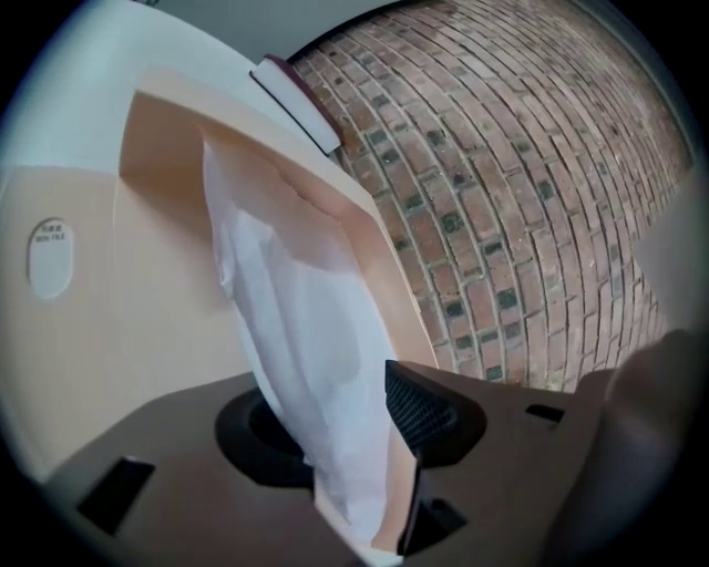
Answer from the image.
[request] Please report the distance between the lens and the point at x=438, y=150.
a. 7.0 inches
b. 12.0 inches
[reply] b
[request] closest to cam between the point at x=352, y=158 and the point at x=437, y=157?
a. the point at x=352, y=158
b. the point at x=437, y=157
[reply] b
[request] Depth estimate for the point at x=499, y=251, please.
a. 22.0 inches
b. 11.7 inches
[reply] b
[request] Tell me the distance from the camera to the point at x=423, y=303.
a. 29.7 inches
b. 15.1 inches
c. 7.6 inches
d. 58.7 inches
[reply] b
